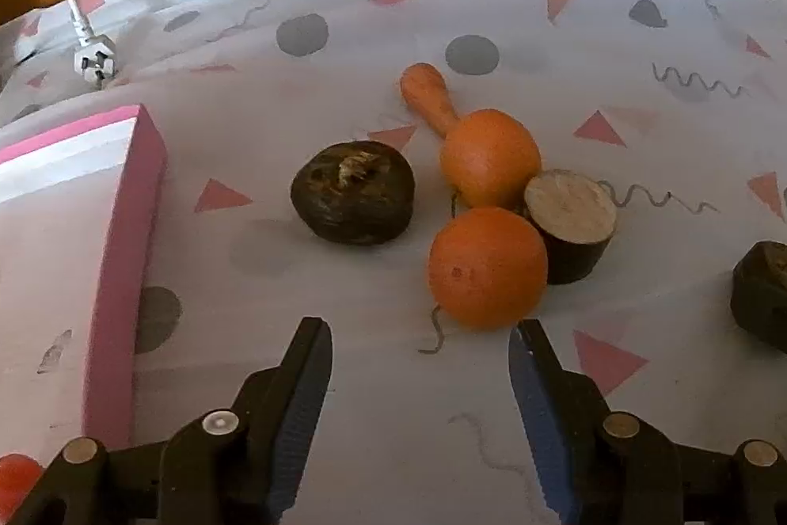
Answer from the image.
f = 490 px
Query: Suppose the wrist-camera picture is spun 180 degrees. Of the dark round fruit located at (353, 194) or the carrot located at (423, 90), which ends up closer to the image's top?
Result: the dark round fruit
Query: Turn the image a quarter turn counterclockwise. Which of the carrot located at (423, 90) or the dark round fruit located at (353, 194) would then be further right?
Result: the dark round fruit
